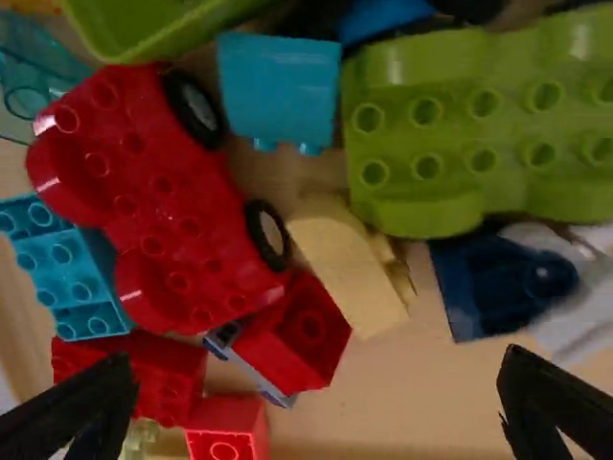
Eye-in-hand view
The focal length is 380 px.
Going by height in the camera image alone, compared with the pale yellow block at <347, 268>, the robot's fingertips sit lower.
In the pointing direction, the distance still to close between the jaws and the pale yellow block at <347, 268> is 3.1 cm.
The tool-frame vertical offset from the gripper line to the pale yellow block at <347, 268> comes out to 1.1 cm up.
